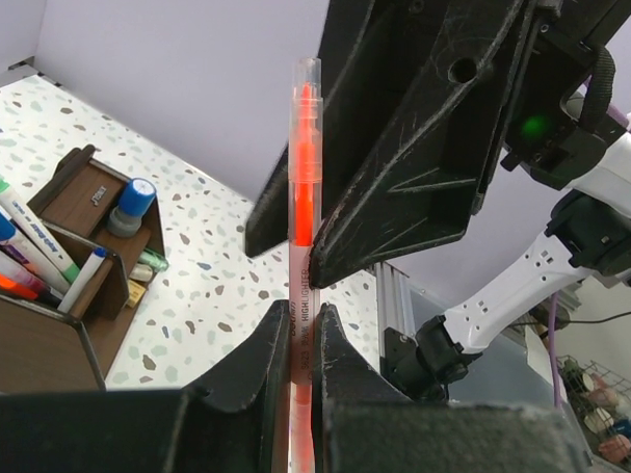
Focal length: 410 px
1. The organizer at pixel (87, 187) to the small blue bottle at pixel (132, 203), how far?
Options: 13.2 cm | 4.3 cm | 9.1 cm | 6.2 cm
4.3 cm
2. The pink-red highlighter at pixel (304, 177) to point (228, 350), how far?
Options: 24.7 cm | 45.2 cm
45.2 cm
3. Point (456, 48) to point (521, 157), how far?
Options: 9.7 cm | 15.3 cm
15.3 cm
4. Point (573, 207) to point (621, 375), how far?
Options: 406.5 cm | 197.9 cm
197.9 cm
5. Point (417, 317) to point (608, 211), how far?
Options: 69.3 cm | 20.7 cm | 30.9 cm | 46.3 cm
46.3 cm
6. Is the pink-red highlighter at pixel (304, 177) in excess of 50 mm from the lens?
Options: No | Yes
Yes
